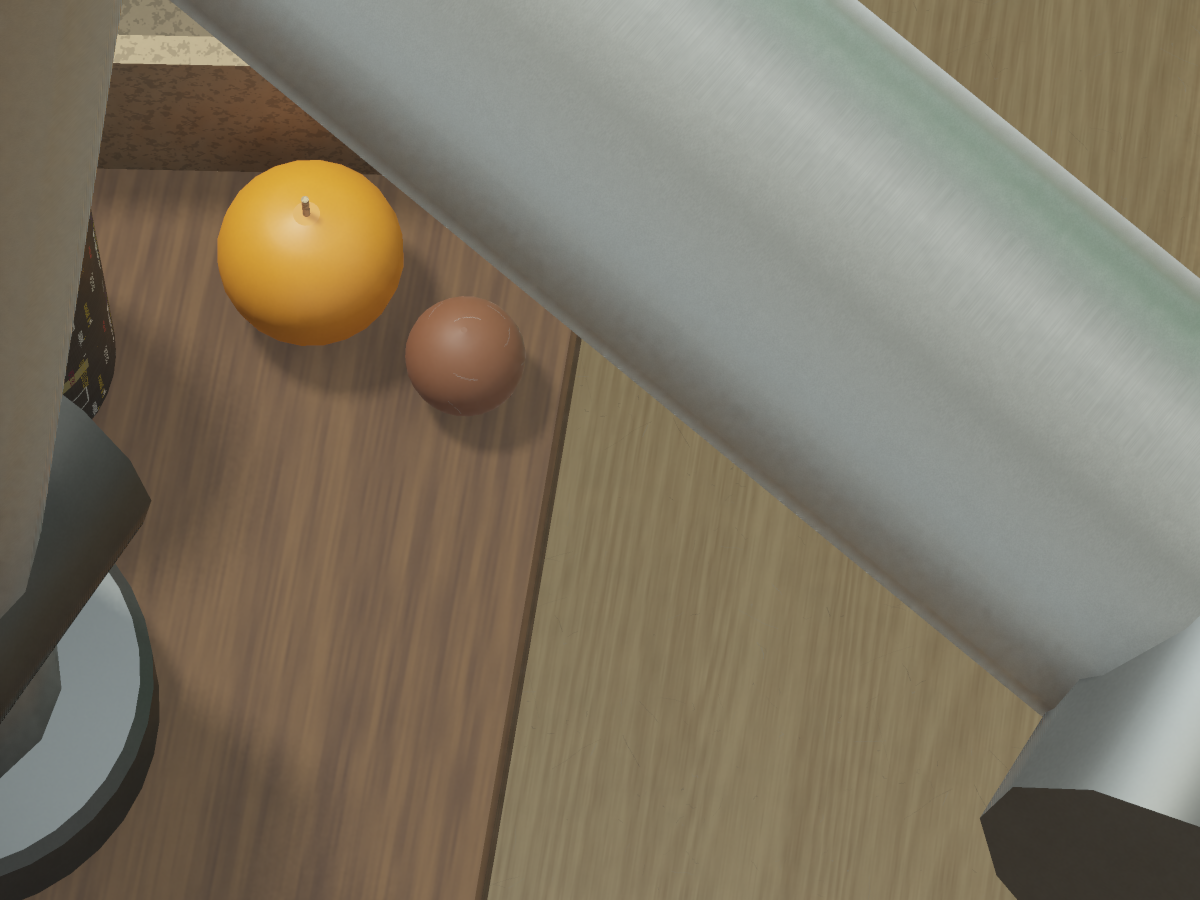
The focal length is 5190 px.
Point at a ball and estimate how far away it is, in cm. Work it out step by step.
Position in the image: (465, 356)
Endpoints: (405, 356), (524, 356)
Size in pixels = 524 − 405 = 119 px
True size ≈ 3.9 cm
Depth = focal length × true size / size in pixels = 5190 × 3.9 / 119 = 170.1 cm
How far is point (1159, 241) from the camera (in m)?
2.435
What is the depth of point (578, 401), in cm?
240.0
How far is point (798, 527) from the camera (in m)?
2.374
